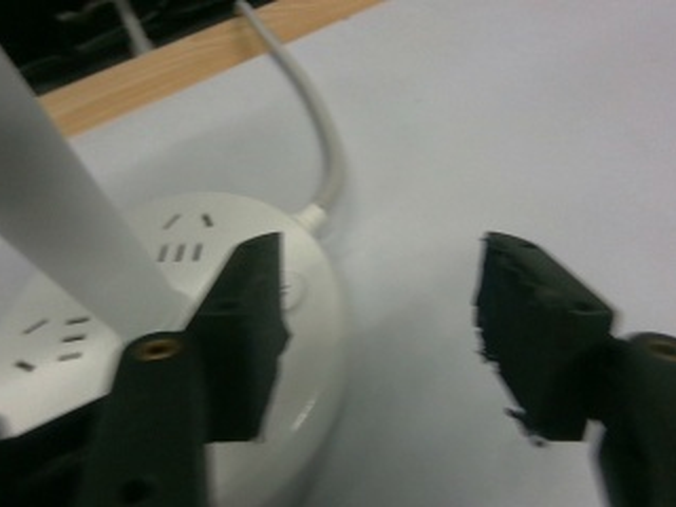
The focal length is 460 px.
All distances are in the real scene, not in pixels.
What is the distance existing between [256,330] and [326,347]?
61 millimetres

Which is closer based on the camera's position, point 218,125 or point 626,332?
point 626,332

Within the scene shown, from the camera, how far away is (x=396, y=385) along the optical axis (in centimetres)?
15.6

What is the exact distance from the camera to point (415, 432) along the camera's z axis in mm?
147

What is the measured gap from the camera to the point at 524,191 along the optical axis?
198mm

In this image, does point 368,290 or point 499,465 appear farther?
point 368,290

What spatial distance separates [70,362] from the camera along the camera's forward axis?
0.141m

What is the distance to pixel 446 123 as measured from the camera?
0.752ft

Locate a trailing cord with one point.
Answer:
(326,129)

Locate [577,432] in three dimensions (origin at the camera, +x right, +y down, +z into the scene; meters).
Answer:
(0.041, 0.031, 0.078)

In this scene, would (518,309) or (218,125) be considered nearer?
(518,309)

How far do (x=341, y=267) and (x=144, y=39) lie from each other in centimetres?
159.6

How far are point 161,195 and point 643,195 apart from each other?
216mm

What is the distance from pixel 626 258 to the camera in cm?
17.4

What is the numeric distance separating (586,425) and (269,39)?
281 millimetres

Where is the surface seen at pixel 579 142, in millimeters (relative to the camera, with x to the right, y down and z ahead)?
(112, -51, 211)

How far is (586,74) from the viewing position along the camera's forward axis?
0.238 metres

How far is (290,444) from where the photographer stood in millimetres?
126
